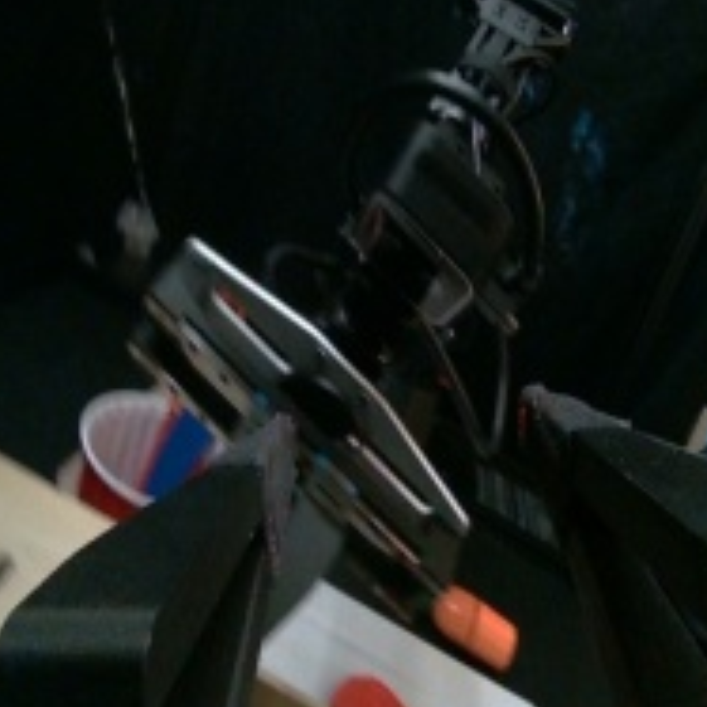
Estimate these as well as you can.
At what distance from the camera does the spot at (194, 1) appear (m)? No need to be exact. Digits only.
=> 0.80
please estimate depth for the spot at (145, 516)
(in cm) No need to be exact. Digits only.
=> 10
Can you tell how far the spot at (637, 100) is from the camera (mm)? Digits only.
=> 770
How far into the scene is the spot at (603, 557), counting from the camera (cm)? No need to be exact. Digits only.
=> 12
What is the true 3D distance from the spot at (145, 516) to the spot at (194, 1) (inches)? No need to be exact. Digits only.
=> 32
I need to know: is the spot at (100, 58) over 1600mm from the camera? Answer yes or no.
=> No.
